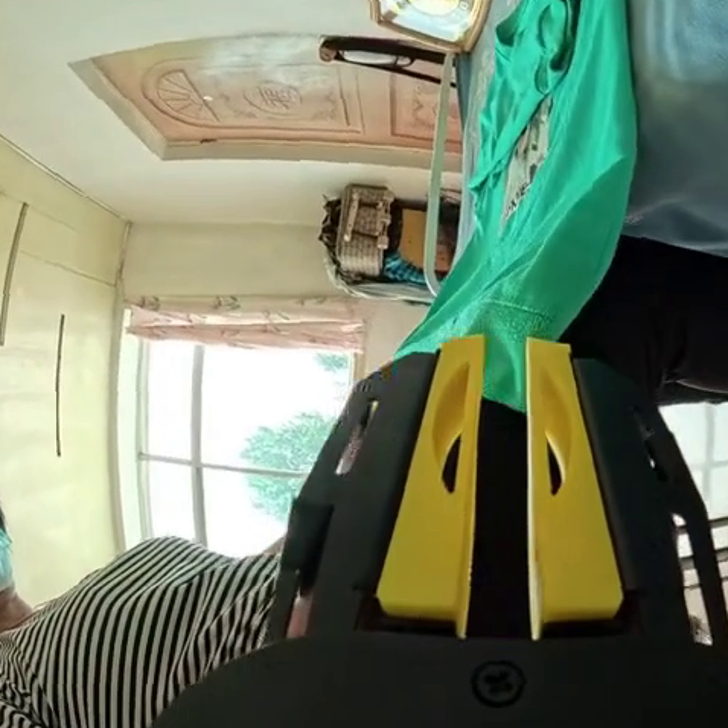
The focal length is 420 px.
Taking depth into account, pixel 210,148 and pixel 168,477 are 3.3 meters apart.
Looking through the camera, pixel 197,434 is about 4.4 meters away.
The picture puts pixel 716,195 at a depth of 0.3 meters.
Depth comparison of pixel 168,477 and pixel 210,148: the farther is pixel 168,477.
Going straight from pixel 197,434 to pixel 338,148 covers 3.1 meters.
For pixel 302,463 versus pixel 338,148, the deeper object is pixel 302,463.
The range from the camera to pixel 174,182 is 3.3 meters.
